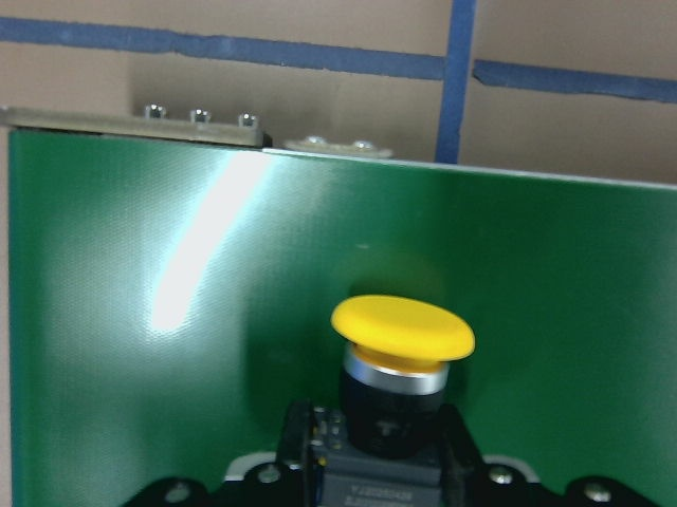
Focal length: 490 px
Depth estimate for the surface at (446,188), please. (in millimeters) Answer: 149 millimeters
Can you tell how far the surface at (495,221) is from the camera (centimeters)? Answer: 15.1 centimeters
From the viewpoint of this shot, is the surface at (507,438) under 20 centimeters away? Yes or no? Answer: Yes
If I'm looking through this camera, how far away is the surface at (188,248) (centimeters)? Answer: 15.2 centimeters
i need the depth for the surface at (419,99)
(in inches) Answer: 8.3 inches
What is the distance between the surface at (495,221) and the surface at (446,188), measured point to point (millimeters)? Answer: 18 millimeters
